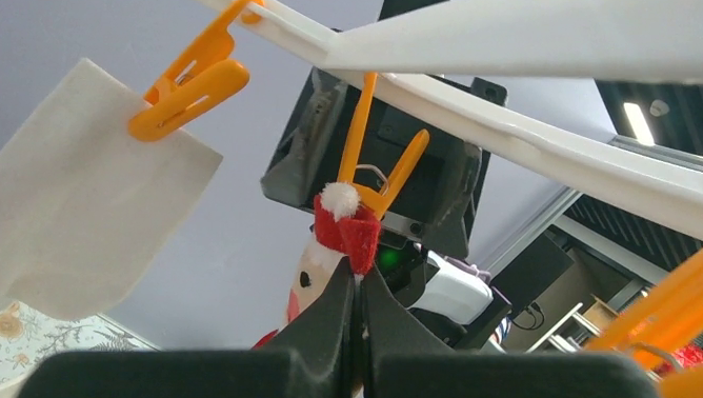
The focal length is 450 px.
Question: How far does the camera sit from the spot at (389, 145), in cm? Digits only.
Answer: 23.8

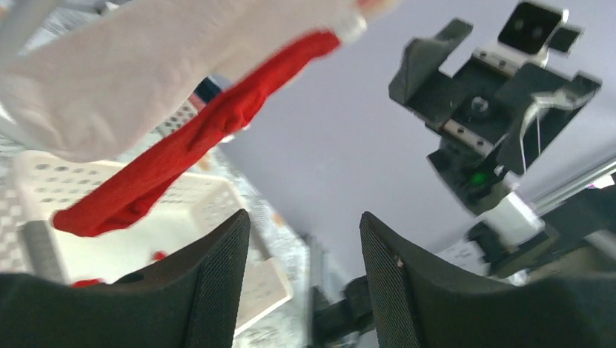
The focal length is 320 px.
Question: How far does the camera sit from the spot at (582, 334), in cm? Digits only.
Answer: 3.3

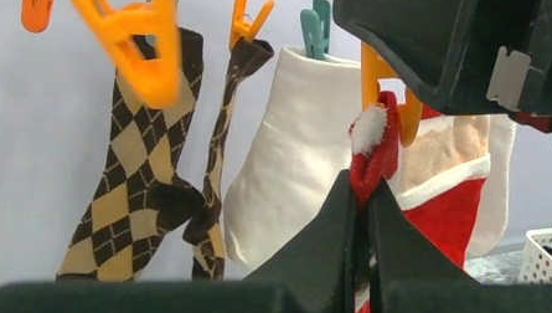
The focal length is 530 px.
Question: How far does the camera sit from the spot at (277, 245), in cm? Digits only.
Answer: 50.8

